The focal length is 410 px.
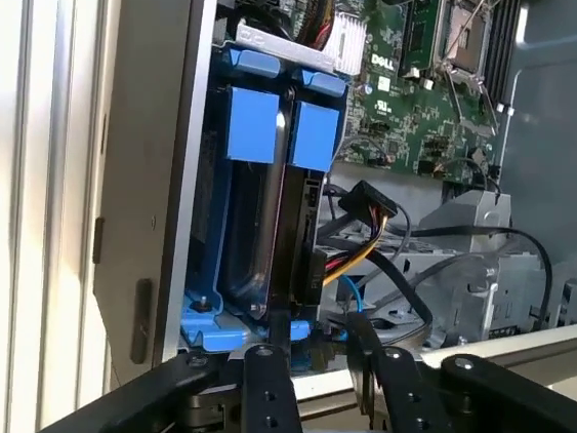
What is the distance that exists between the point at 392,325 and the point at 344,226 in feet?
0.361

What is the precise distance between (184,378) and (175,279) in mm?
38

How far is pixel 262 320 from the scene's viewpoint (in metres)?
0.175

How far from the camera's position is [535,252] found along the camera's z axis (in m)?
0.394

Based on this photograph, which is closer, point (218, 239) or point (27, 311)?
point (218, 239)

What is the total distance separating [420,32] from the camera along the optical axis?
1.133ft

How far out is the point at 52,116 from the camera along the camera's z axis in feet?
0.848

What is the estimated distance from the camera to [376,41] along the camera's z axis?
1.135ft

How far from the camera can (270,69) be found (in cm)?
14.6

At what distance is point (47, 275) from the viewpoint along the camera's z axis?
271mm

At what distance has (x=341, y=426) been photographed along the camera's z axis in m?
0.176

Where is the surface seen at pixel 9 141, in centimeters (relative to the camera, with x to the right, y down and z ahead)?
(-17.3, -4.7, 24.9)

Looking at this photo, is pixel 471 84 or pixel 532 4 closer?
pixel 471 84

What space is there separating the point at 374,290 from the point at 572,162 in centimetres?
27.5

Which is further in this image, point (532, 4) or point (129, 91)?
point (532, 4)

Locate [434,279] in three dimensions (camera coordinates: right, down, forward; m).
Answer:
(0.102, 0.044, 0.284)

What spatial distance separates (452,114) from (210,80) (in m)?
0.327

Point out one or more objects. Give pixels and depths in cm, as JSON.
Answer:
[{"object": "disk", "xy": [303, 229], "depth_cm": 17.6}, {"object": "open computer case", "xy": [142, 218], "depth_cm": 16.0}, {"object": "green motherboard", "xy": [424, 94], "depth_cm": 38.5}]
